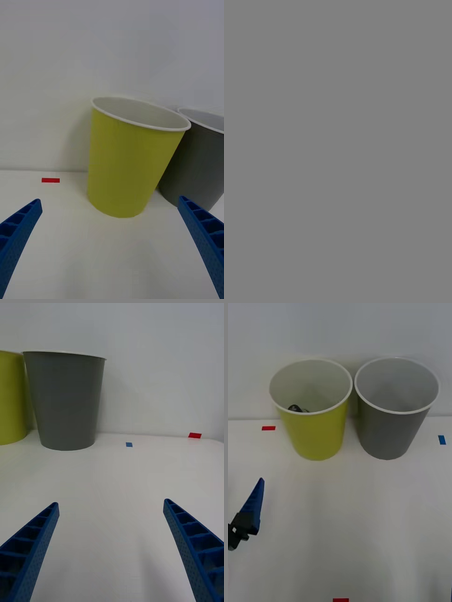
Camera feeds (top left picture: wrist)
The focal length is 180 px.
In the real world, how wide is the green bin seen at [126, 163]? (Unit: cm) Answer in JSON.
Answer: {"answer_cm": 16.9}
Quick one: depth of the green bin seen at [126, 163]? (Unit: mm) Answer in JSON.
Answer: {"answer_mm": 344}
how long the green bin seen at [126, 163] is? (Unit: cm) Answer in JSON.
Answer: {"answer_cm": 27.5}
